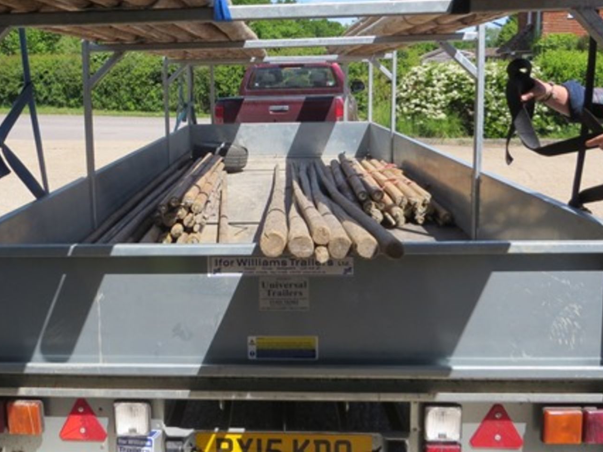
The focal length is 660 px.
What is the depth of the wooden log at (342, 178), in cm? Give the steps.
Edges: (331, 159), (352, 201)
Real span ~ 39.1 cm
Span in the image = sqrt((352 - 331)**2 + (201 - 159)**2) = 47 px
Distance from the camera = focal length * real span / span in the image = 660 * 39.1 / 47 = 549.1 cm
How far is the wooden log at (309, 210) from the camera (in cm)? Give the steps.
Edges: (289, 166), (326, 245)
Real span ~ 33.9 cm
Span in the image = sqrt((326 - 289)**2 + (245 - 166)**2) = 87 px
Distance from the camera = focal length * real span / span in the image = 660 * 33.9 / 87 = 257.2 cm
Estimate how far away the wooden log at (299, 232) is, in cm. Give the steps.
Edges: (293, 199), (293, 256)
Real span ~ 18.5 cm
Span in the image = 256 - 199 = 57 px
Distance from the camera = focal length * real span / span in the image = 660 * 18.5 / 57 = 214.2 cm
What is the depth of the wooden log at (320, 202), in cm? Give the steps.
Edges: (310, 164), (342, 259)
Real span ~ 32.6 cm
Span in the image = sqrt((342 - 310)**2 + (259 - 164)**2) = 100 px
Distance from the camera = focal length * real span / span in the image = 660 * 32.6 / 100 = 215.2 cm
